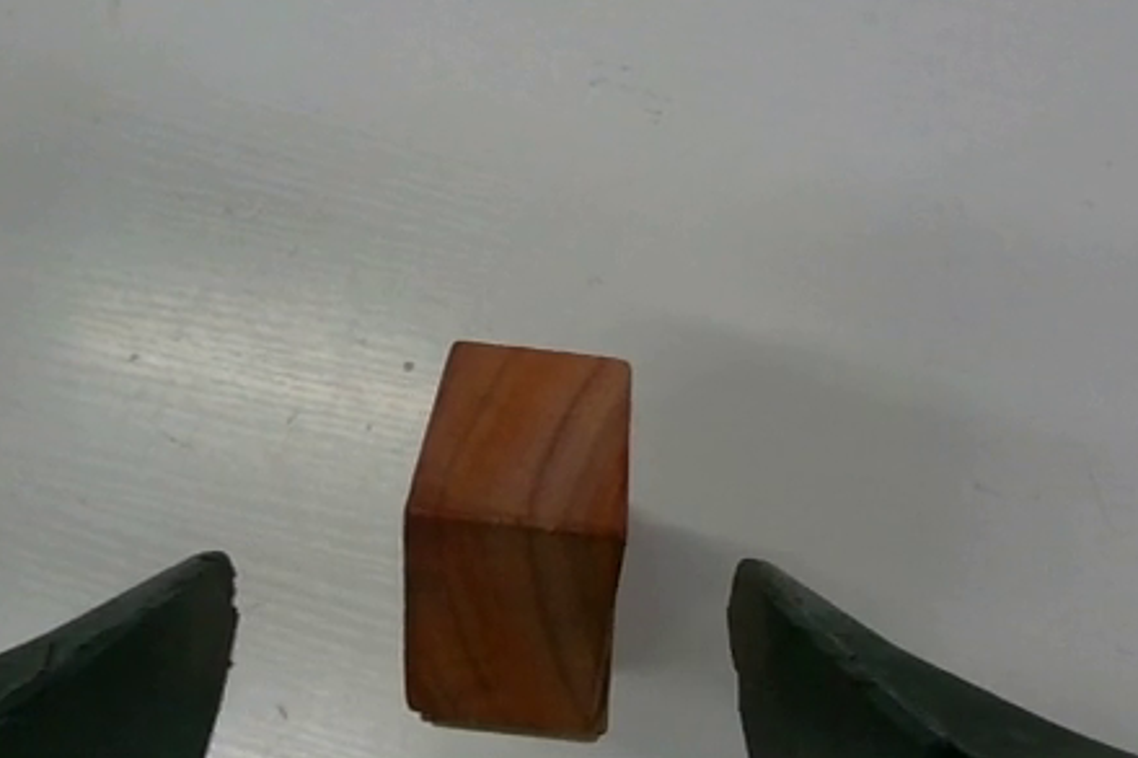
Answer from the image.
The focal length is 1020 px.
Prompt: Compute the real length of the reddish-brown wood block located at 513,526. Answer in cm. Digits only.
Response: 6.1

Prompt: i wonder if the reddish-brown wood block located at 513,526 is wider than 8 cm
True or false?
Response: false

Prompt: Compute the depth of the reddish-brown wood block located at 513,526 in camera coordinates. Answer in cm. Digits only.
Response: 14.9

